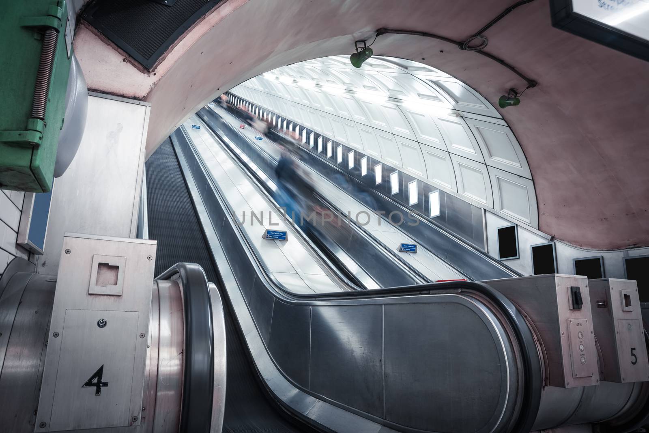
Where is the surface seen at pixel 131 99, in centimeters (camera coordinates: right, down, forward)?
(-147, -90, 320)

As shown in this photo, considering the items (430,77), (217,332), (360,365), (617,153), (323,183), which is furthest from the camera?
(323,183)

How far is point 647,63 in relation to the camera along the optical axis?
193 inches

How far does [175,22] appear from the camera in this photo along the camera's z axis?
3047 mm

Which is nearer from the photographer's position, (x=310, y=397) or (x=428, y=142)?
(x=310, y=397)

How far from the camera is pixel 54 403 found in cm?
164

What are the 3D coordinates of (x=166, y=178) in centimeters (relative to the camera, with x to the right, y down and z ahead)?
(-393, -95, 1045)

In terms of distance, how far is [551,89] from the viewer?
605 cm

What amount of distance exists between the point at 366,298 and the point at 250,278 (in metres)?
2.66

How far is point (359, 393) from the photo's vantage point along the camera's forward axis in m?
3.72

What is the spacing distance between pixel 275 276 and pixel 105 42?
11.8 feet

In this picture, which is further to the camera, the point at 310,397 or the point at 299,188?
the point at 299,188

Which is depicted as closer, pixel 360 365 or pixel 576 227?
pixel 360 365

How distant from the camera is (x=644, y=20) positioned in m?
2.73

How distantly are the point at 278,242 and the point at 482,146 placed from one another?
490 centimetres

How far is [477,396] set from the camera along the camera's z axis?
2.66m

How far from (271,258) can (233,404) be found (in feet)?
9.25

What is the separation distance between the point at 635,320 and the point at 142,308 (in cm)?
353

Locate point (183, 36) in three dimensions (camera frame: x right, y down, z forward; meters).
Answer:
(-1.05, -1.33, 3.10)

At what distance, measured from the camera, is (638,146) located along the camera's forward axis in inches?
224

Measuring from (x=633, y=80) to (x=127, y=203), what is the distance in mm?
5830

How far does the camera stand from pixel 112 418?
5.57 ft

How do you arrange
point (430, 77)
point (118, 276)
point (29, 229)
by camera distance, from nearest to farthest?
1. point (118, 276)
2. point (29, 229)
3. point (430, 77)
